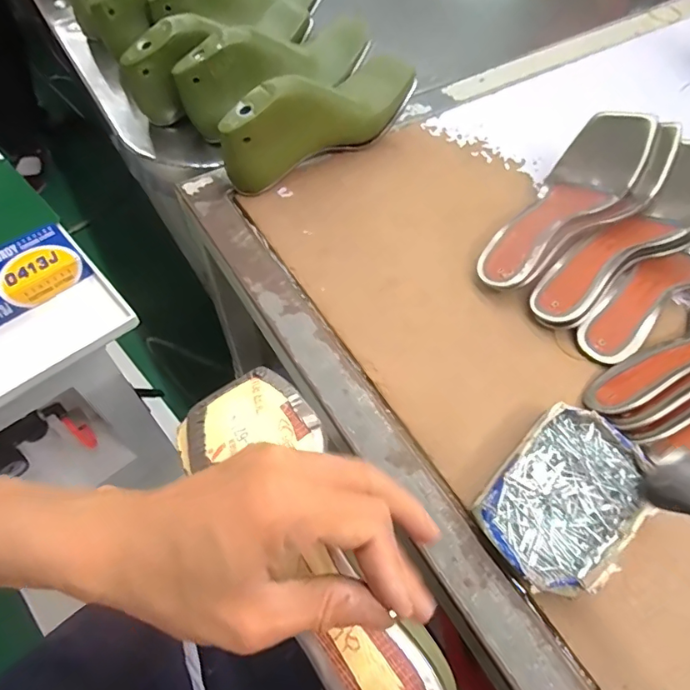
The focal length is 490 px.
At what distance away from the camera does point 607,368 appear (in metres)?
0.399

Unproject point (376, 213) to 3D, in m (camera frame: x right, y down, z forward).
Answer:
(0.031, -0.129, 0.483)

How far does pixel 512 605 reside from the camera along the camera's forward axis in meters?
0.308

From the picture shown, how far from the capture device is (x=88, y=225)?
56.54 inches

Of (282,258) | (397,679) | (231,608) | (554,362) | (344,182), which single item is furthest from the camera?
(344,182)

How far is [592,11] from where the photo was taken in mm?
966

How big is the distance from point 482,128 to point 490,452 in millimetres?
389

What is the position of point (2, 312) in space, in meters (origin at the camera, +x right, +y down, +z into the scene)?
(-0.352, -0.033, 0.507)

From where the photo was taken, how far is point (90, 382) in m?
0.614

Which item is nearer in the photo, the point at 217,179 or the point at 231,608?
the point at 231,608

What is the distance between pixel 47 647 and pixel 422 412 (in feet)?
1.330

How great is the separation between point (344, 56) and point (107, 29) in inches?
11.23

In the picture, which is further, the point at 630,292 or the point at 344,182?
the point at 344,182

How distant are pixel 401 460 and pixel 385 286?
6.16 inches

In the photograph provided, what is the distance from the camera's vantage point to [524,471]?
13.78 inches

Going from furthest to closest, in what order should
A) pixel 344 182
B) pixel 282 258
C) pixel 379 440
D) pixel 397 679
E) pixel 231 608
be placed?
1. pixel 344 182
2. pixel 282 258
3. pixel 379 440
4. pixel 397 679
5. pixel 231 608

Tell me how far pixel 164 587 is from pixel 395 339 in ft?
0.880

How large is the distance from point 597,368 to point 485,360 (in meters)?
0.091

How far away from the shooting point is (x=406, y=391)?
0.392m

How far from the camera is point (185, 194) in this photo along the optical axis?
50.0 centimetres

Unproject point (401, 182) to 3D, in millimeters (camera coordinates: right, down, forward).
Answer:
(59, -171, 517)

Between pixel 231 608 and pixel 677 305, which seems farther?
pixel 677 305

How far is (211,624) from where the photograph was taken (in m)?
0.179
